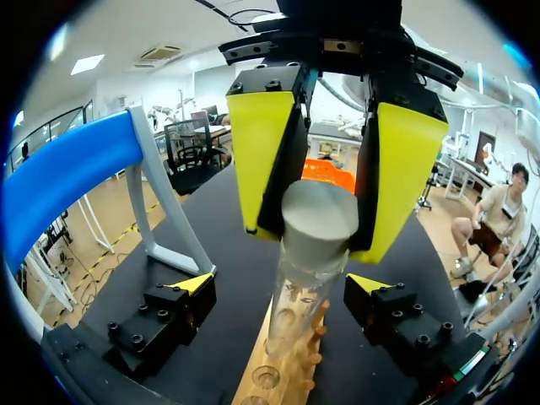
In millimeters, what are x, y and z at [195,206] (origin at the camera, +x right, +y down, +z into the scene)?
(-223, -12, 446)

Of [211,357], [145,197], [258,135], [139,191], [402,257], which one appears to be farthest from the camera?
[145,197]

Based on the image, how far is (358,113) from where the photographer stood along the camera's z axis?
4.098 meters

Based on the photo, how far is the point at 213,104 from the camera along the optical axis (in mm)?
4848

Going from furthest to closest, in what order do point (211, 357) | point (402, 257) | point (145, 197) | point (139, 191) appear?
1. point (145, 197)
2. point (402, 257)
3. point (139, 191)
4. point (211, 357)

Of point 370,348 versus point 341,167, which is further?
point 341,167

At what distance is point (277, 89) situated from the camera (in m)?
0.068

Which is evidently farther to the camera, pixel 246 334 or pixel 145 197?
pixel 145 197

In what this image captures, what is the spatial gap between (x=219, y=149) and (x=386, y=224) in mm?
1593

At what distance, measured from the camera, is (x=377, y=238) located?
62 mm

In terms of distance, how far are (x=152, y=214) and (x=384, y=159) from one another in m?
2.219

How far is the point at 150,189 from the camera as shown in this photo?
2250mm

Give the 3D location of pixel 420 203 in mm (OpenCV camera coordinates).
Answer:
(2026, -100, 1963)

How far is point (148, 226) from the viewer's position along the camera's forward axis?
264mm

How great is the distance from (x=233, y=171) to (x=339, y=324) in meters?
0.599

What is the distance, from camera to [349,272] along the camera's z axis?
284 millimetres

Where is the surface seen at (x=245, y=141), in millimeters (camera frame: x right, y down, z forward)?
(-14, -30, 72)

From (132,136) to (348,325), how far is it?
0.370 metres

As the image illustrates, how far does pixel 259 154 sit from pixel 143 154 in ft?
0.587

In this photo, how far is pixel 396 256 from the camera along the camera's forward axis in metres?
0.309

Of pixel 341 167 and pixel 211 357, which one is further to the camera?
pixel 341 167

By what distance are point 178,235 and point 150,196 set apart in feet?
7.756

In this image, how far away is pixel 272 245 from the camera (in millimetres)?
340
